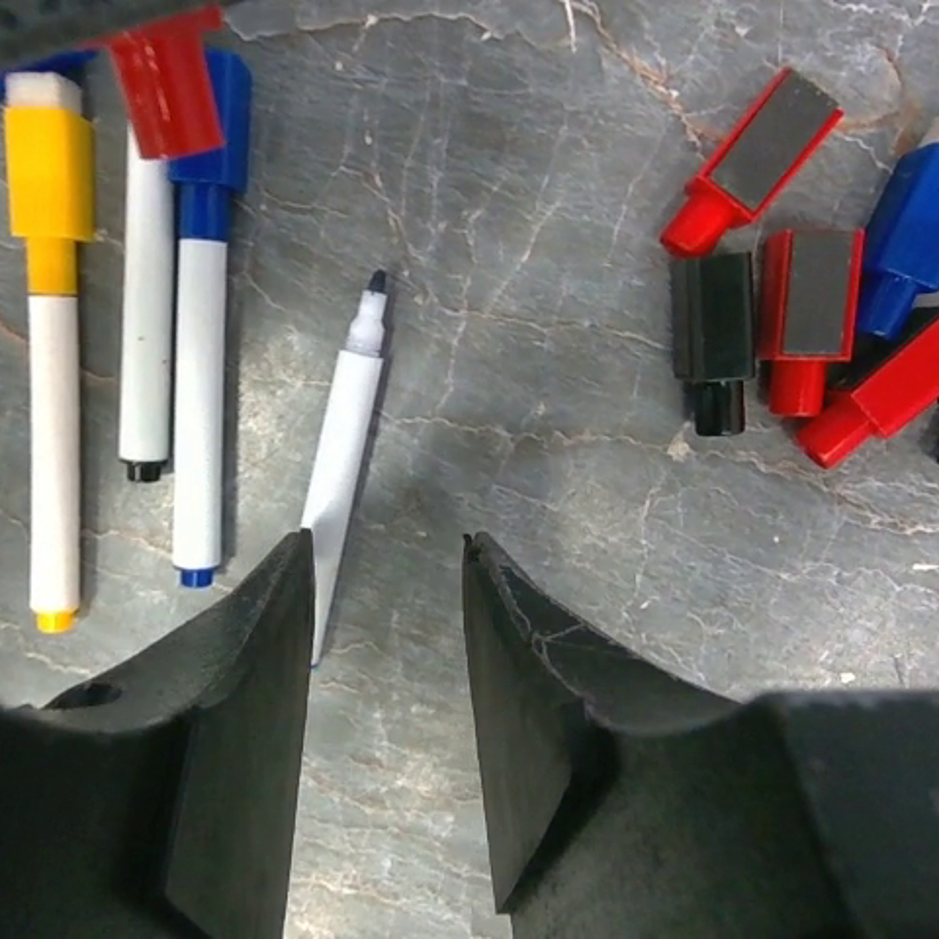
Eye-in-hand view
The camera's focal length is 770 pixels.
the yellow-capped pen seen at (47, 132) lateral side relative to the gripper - left
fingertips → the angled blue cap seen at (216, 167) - 8 cm
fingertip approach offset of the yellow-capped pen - 6 cm
